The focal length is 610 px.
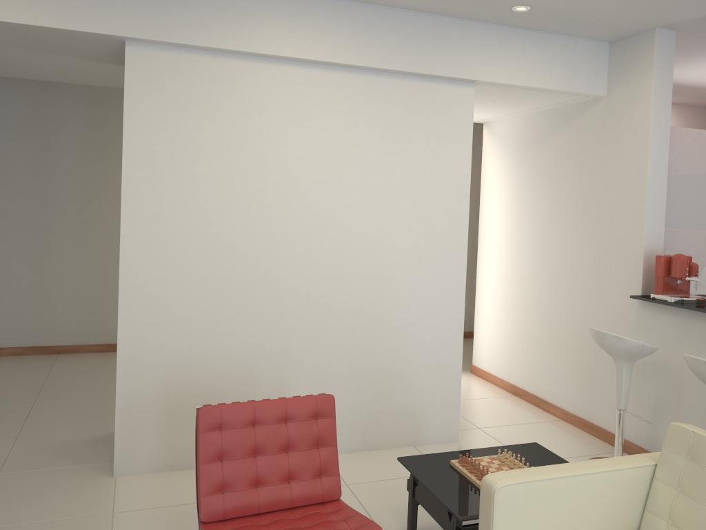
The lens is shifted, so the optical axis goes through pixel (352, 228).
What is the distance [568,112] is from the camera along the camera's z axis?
5.38 metres

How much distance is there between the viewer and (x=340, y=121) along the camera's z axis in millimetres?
4293

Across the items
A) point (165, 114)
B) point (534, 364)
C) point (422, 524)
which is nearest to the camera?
point (422, 524)

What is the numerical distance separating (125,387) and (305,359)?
3.89ft

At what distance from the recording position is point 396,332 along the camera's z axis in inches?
178

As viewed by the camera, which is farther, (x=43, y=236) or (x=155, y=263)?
(x=43, y=236)

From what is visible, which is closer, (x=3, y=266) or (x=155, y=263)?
(x=155, y=263)

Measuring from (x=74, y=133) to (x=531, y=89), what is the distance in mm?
4979

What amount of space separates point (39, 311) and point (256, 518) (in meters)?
5.05

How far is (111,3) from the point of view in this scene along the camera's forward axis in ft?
12.1

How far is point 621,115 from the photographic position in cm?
479

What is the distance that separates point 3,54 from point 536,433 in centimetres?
496

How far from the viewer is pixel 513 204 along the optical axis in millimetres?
6118

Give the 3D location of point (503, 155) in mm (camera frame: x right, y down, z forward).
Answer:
(1558, -758, 6314)

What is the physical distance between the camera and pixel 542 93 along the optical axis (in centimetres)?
494

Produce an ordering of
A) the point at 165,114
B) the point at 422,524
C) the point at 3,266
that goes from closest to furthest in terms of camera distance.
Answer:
the point at 422,524 < the point at 165,114 < the point at 3,266

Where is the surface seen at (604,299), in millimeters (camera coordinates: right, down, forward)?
(2021, 570, 4910)

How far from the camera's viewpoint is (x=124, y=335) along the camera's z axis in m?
3.87

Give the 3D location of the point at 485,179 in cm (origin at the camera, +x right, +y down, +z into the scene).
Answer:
(144, -53, 664)

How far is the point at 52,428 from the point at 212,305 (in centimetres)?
182

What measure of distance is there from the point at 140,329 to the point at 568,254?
11.7ft

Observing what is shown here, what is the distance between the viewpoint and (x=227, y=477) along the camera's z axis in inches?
111

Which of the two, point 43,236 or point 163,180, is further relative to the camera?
point 43,236
